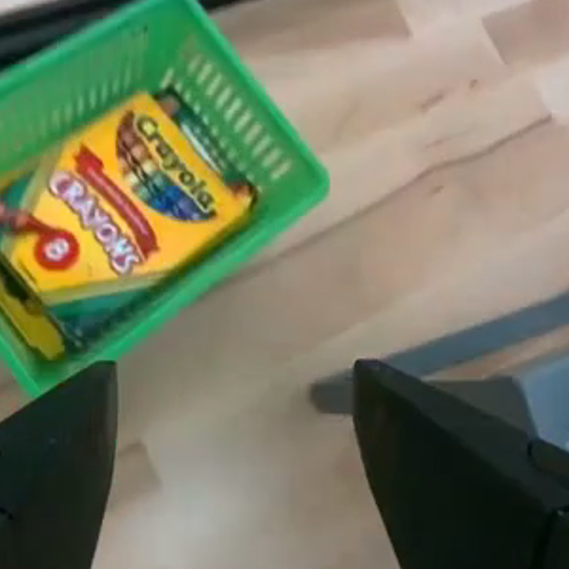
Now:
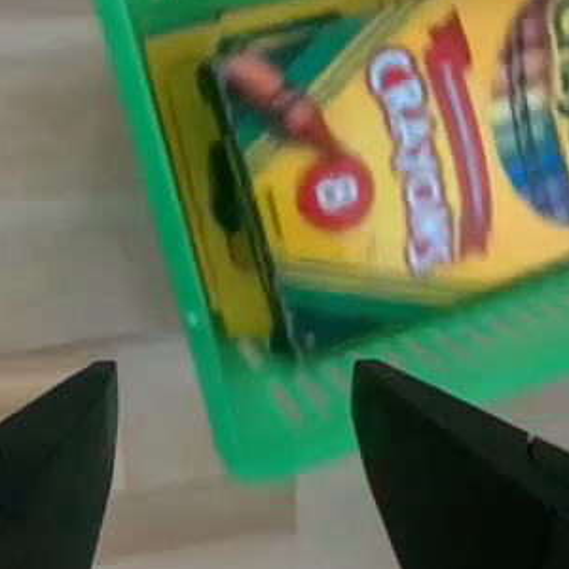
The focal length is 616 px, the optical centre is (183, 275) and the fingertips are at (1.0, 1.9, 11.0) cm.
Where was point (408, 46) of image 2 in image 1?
[65, 168]
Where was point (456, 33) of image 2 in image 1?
[88, 153]
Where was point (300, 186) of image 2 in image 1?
[36, 254]
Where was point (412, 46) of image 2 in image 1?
[67, 167]
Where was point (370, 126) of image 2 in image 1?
[61, 211]
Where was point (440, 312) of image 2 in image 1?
[153, 290]
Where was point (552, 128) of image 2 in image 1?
[166, 177]
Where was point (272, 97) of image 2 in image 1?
[3, 216]
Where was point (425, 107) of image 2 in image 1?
[87, 192]
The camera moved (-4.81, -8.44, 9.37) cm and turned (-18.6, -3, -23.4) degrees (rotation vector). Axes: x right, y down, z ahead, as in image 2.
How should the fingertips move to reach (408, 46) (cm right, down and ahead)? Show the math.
Same point in image 1: (65, 168)
Lens distortion: small
Without the rotation = (65, 168) rotated by (18.6, 3, 23.4) degrees = (187, -90)
Shift in x = 187 - 408 = -221 px
Pixels from centre = 187 - 183 = 4 px
Depth = (focal length * move right - pixels from centre * move ahead) / shift = (616 * (-4.81) - 4 * 9.37) / (-221) = (-2962.96 - 37.48) / (-221) = -3000.44 / (-221) = 13.6 cm
Right of the camera = (x - centre x) * depth / focal length = (408 - 183) * 13.6 / 616 = 5.0 cm
Down from the camera = (y - centre y) * depth / focal length = (46 - 275) * 13.6 / 616 = -5.1 cm
From the fingertips = (right, down, depth) - fingertips = (5.0, -5.1, 13.6) - (1.0, 1.9, 11.0) = (4.0, -7.0, 2.6) cm
Would closing now pinch that exact spot? no
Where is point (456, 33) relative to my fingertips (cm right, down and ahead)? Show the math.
Same point in image 1: (88, 153)
Lens distortion: small
Without the rotation = (88, 153) rotated by (18.6, 3, 23.4) degrees = (217, -97)
Shift in x = 217 - 456 = -239 px
Pixels from centre = 217 - 183 = 34 px
Depth = (focal length * move right - pixels from centre * move ahead) / shift = (616 * (-4.81) - 34 * 9.37) / (-239) = (-2962.96 - 318.58) / (-239) = -3281.54 / (-239) = 13.7 cm
Right of the camera = (x - centre x) * depth / focal length = (456 - 183) * 13.7 / 616 = 6.1 cm
Down from the camera = (y - centre y) * depth / focal length = (33 - 275) * 13.7 / 616 = -5.4 cm
From the fingertips = (right, down, depth) - fingertips = (6.1, -5.4, 13.7) - (1.0, 1.9, 11.0) = (5.1, -7.3, 2.7) cm
Would closing now pinch that exact spot? no
